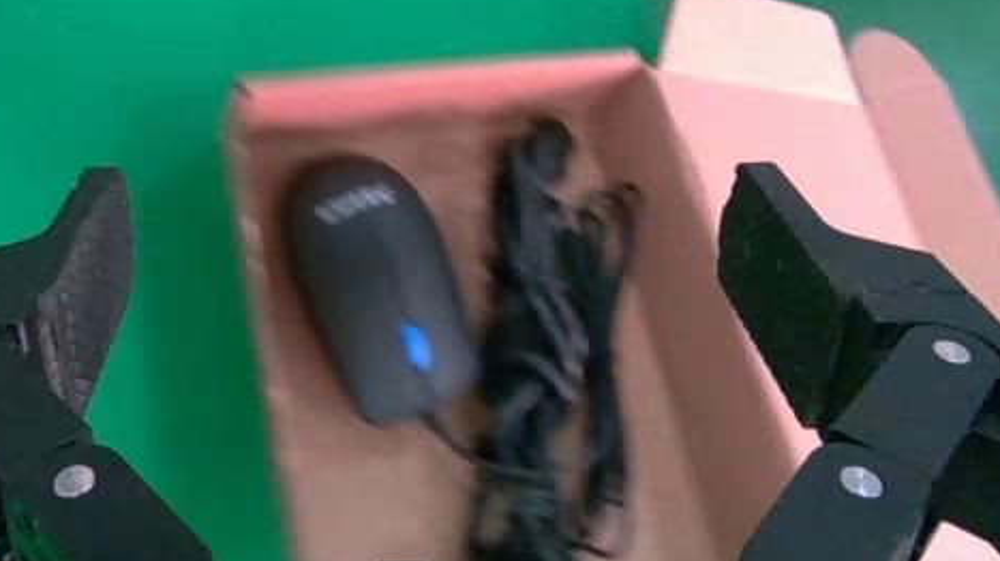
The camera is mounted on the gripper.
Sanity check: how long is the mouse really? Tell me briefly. That's around 9.9 centimetres.
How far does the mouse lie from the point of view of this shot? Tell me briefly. Estimated at 32.0 centimetres.
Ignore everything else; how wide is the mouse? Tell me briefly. Close to 5.3 centimetres.
